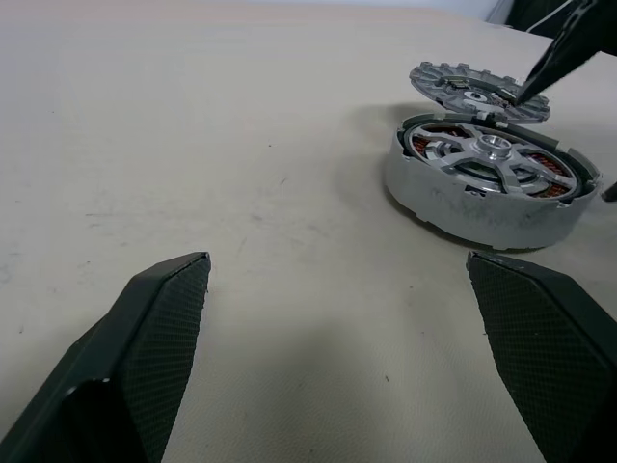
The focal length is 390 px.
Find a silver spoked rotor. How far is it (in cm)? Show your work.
Pixel: (492, 159)
Endpoints: (406, 144), (578, 179)
Size in pixels = sqrt((578 - 406)^2 + (179 - 144)^2) = 176 px
Actual size ≈ 8.6 cm
Distance from the camera = focal length * actual size / size in pixels = 390 * 8.6 / 176 = 19.1 cm
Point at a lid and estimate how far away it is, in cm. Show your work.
Pixel: (466, 91)
Endpoints: (411, 73), (549, 114)
Size in pixels = sqrt((549 - 411)^2 + (114 - 73)^2) = 144 px
Actual size ≈ 9.0 cm
Distance from the camera = focal length * actual size / size in pixels = 390 * 9.0 / 144 = 24.4 cm
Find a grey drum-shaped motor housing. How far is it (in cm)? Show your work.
Pixel: (496, 219)
Endpoints: (391, 149), (581, 212)
Size in pixels = sqrt((581 - 391)^2 + (212 - 149)^2) = 200 px
Actual size ≈ 9.2 cm
Distance from the camera = focal length * actual size / size in pixels = 390 * 9.2 / 200 = 17.9 cm
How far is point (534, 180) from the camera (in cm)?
17.9
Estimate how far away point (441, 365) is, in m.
0.119
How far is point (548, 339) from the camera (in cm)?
6.9
